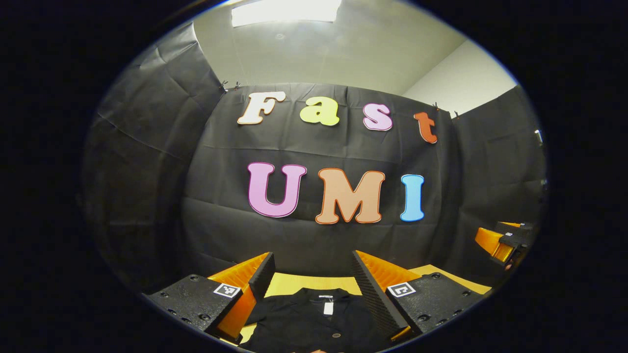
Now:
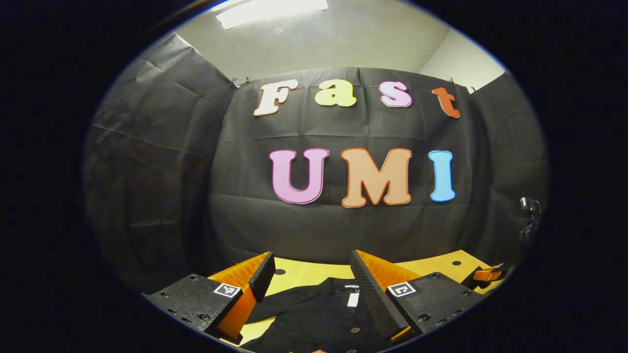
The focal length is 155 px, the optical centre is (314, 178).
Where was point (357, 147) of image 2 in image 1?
[334, 167]
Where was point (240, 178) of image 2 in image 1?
[216, 186]
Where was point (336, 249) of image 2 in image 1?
[307, 262]
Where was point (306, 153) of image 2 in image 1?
[284, 168]
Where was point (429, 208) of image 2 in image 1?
[398, 226]
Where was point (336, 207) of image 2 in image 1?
[309, 223]
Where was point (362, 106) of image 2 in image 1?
[344, 126]
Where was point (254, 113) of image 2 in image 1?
[238, 121]
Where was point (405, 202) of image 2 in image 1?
[375, 221]
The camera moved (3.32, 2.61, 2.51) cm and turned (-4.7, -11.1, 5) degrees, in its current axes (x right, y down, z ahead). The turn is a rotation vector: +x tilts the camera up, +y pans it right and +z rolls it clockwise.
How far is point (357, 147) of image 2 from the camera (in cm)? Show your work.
Match in image 1: (334, 167)
Lens distortion: small
Without the rotation = (334, 167) rotated by (4.7, 11.1, -5) degrees = (364, 150)
Shift in x = 364 - 357 = 7 px, too small to triangulate
Depth by eye ≈ 72.0 cm
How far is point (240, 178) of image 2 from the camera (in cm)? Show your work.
Match in image 1: (216, 186)
Lens distortion: too large to triangulate
Depth by eye ≈ 83.1 cm
